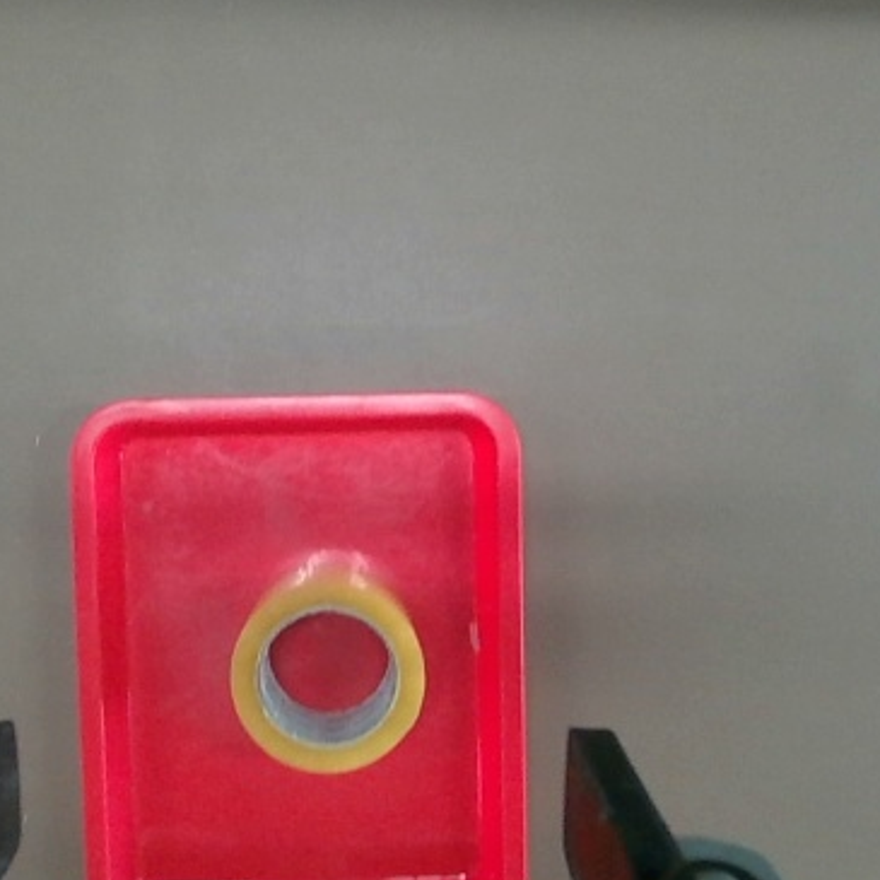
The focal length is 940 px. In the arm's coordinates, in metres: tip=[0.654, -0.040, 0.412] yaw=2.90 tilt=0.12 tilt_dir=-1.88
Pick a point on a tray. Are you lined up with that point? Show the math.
Tray: pixel (165, 553)
Spot straight below the gripper: (334, 507)
Gap right in the picture ≈ -0.104 m
Gap up in the picture ≈ -0.028 m
Picture right, in the arm's axes = (cos(yaw), sin(yaw)) = (cos(2.90), sin(2.90)) = (-0.971, 0.239)
Picture up, in the arm's axes = (-sin(yaw), cos(yaw)) = (-0.239, -0.971)
Move = gap right × picture right + gap up × picture up = -0.104 × (-0.971, 0.239) + (-0.028) × (-0.239, -0.971) = (0.108, 0.002) m
Target = tip + move = (0.654, -0.040) + (0.108, 0.002) = (0.762, -0.038) m
Distance to move = √(0.108² + 0.002²) = 0.108 m
Lined up (within 0.02 m)? 0.108 ≥ 0.02, so no
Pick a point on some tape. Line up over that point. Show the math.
Tape: pixel (329, 748)
Spot straight below the gripper: (334, 507)
Gap right in the picture ≈ -0.004 m
Gap up in the picture ≈ -0.136 m
Picture right, in the arm's axes = (cos(yaw), sin(yaw)) = (cos(2.90), sin(2.90)) = (-0.971, 0.239)
Picture up, in the arm's axes = (-sin(yaw), cos(yaw)) = (-0.239, -0.971)
Move = gap right × picture right + gap up × picture up = -0.004 × (-0.971, 0.239) + (-0.136) × (-0.239, -0.971) = (0.036, 0.131) m
Target = tip + move = (0.654, -0.040) + (0.036, 0.131) = (0.690, 0.091) m
Distance to move = √(0.036² + 0.131²) = 0.136 m
Lined up before the move (within 0.02 m)? 0.136 ≥ 0.02, so no
